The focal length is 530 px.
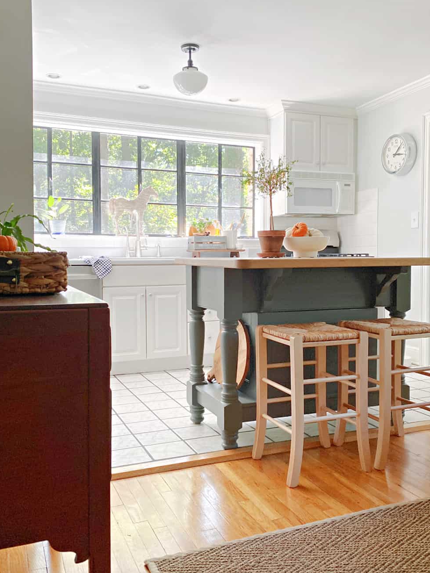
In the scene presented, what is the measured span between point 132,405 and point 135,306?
1.13 metres

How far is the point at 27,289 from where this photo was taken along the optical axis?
1163 millimetres

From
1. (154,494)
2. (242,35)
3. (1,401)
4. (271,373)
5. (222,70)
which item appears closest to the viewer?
(1,401)

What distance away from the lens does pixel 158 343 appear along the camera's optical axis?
14.5 ft

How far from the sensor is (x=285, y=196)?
16.6 feet

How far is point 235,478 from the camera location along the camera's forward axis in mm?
2232

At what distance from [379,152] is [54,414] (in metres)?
4.66

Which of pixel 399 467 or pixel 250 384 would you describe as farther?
pixel 250 384

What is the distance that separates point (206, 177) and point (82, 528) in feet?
14.8

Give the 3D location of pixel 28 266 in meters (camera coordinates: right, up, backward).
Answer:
(-0.40, 0.04, -1.15)

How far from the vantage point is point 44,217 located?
4.68 metres

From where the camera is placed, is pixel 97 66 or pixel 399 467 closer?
pixel 399 467

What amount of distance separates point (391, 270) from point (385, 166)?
90.8 inches

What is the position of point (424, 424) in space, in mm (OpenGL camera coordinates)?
(1163, -769, -2958)

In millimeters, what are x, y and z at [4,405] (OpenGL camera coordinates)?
(-388, -219, -985)

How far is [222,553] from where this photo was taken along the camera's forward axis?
164cm

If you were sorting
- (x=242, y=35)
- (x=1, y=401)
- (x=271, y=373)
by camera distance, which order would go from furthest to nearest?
(x=242, y=35) > (x=271, y=373) > (x=1, y=401)

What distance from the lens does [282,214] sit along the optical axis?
5110 millimetres

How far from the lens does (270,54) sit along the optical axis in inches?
151

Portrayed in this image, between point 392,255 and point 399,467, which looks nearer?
point 399,467

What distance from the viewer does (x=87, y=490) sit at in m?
1.05

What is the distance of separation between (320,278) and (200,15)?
1776 mm

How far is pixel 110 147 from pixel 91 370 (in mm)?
4202
